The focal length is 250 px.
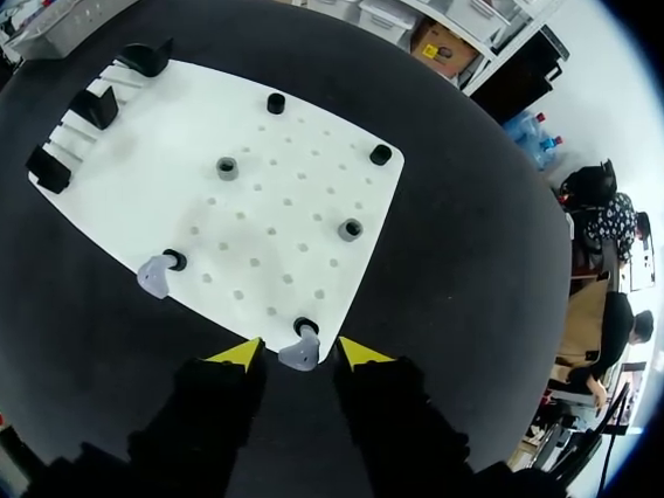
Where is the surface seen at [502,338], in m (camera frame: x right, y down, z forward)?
(0.163, 0.082, 0.182)

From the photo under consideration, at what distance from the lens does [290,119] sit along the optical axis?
15.1 cm

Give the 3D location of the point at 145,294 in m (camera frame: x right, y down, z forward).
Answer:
(-0.109, 0.027, 0.114)

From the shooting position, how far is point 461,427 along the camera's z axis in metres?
0.16

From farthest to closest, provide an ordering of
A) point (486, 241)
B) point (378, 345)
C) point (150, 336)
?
1. point (486, 241)
2. point (378, 345)
3. point (150, 336)

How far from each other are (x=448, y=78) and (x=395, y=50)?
1.45 metres

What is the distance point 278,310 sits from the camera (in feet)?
0.43

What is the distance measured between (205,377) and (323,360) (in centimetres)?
8.0

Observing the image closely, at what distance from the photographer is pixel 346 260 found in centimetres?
14.5

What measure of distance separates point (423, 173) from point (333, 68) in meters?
0.12

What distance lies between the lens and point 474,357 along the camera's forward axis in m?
0.17

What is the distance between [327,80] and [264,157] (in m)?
0.10

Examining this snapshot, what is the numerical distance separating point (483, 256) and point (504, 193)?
88mm

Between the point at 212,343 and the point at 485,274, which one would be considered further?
the point at 485,274

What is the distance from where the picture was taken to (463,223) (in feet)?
0.60

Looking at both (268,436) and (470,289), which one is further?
(470,289)

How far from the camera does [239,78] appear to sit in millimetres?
147

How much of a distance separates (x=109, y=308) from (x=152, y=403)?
0.07 meters

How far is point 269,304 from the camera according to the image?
130 millimetres

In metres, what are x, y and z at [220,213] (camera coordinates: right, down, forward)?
(-0.063, -0.021, 0.130)

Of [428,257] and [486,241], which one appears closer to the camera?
[428,257]

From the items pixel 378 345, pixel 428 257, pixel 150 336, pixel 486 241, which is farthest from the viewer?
pixel 486 241

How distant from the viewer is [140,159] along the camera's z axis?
0.391 feet
